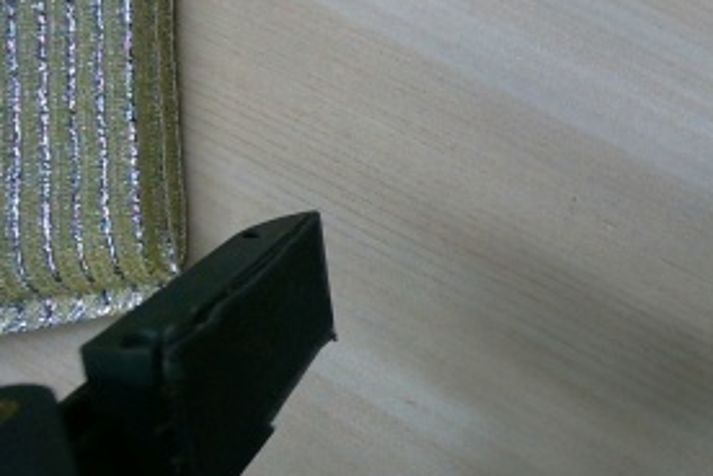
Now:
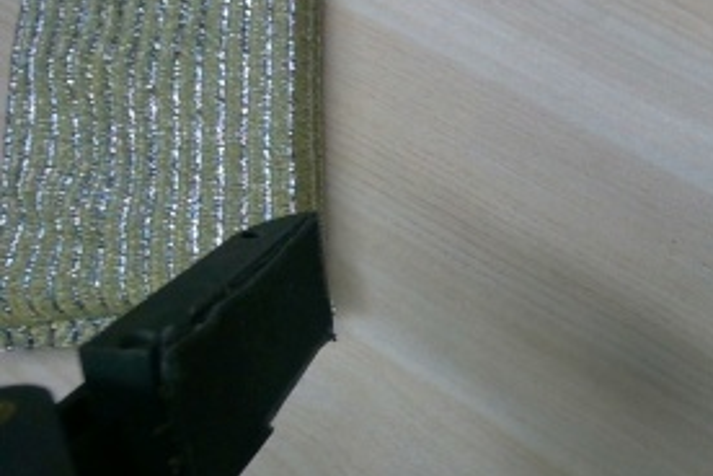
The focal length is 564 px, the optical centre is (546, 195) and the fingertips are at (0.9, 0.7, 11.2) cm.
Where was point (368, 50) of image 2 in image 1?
[231, 0]
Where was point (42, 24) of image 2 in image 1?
out of view
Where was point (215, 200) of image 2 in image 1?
[41, 176]
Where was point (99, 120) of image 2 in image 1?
out of view
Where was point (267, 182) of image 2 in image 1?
[103, 152]
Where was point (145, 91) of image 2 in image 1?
out of view
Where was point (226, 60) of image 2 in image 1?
[45, 13]
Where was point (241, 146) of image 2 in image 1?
[69, 112]
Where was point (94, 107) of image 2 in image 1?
out of view
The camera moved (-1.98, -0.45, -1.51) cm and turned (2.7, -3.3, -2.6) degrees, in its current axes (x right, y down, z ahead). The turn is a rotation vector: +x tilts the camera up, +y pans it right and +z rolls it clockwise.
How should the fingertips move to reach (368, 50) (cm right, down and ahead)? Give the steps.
Match in image 1: (231, 0)
Lens distortion: small
With the camera's turn undone = (231, 0) rotated by (-2.7, 3.3, 2.6) degrees = (285, 22)
Shift in x = 285 - 368 = -83 px
Pixels from centre = 285 - 546 = -261 px
Depth = (focal length * move right - pixels from centre * move ahead) / shift = (564 * (-1.98) - (-261) * (-1.51)) / (-83) = (-1116.72 - 394.11) / (-83) = -1510.83 / (-83) = 18.2 cm
Right of the camera = (x - centre x) * depth / focal length = (368 - 546) * 18.2 / 564 = -5.7 cm
Down from the camera = (y - centre y) * depth / focal length = (50 - 195) * 18.2 / 564 = -4.7 cm
Offset = (right, down, depth) - fingertips = (-5.7, -4.7, 18.2) - (0.9, 0.7, 11.2) = (-6.6, -5.4, 7.0) cm
Between the fingers? no
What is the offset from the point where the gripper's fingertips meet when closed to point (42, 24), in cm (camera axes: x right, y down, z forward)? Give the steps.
Match in image 1: out of view, so can't triangulate
Depth by eye ≈ 17.3 cm
Right of the camera ≈ -15.6 cm
Down from the camera ≈ -5.3 cm
Offset = (right, down, depth) - fingertips = (-15.6, -5.3, 17.3) - (0.9, 0.7, 11.2) = (-16.5, -6.0, 6.1) cm
Between the fingers? no
